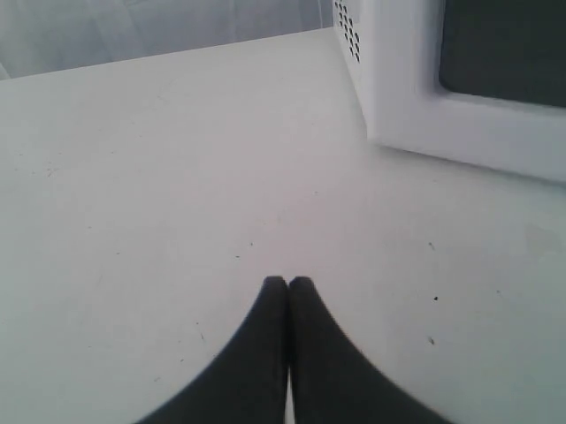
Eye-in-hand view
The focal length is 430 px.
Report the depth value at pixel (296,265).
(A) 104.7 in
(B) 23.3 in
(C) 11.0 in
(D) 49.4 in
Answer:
(C) 11.0 in
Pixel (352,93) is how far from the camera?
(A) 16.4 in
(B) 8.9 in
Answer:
(A) 16.4 in
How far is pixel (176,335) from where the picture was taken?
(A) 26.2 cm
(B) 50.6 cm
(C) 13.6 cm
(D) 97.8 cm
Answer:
(A) 26.2 cm
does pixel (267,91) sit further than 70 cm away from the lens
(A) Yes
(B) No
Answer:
(B) No
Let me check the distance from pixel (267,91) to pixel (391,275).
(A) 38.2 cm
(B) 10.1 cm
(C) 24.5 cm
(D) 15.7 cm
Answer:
(C) 24.5 cm
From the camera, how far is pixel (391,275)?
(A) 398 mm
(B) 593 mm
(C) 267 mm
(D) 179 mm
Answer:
(C) 267 mm
